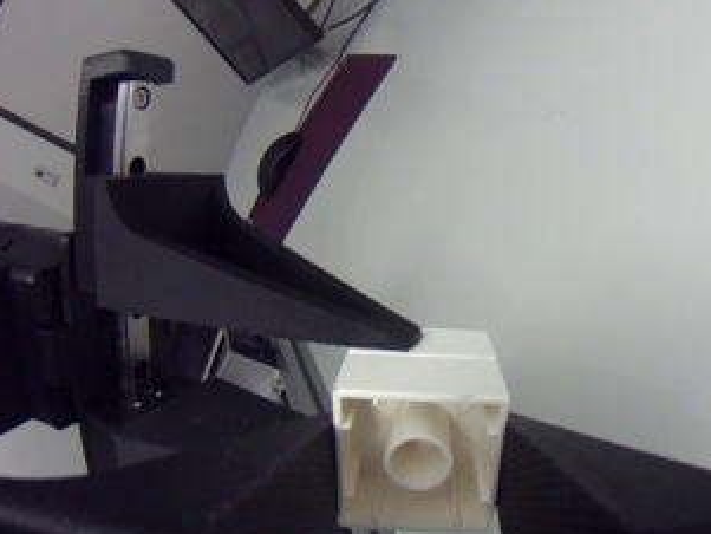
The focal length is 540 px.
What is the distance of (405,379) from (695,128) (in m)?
0.277

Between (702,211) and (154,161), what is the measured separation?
107.87 inches

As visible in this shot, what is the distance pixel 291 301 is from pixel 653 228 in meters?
0.245

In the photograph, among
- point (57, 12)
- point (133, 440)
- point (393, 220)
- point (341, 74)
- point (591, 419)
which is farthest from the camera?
point (57, 12)

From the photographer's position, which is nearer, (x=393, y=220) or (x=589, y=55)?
(x=589, y=55)

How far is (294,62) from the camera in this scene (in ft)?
4.438

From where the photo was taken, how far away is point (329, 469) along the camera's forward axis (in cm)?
9.2

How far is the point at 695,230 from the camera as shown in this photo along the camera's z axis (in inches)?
9.72

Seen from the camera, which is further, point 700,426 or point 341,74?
point 341,74

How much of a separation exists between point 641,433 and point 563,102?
0.873ft

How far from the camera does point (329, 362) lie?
0.523m

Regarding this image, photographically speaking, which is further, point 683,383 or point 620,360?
point 620,360

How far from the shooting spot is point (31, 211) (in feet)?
8.229

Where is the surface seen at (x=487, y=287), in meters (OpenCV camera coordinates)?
(0.094, 0.014, 0.374)

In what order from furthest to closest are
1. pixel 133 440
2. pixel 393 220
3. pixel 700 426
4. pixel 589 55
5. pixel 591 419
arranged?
1. pixel 393 220
2. pixel 589 55
3. pixel 591 419
4. pixel 700 426
5. pixel 133 440

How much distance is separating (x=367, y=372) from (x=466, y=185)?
36.9 centimetres

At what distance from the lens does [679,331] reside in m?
0.234

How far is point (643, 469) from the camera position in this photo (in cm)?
6.0

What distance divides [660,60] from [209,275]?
347 millimetres

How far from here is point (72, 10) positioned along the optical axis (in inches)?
86.83

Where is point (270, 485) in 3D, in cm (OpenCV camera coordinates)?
(-1.1, 2.6, 6.1)

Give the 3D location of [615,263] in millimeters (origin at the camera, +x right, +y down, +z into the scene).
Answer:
(150, -3, 288)

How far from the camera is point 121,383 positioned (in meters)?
0.151
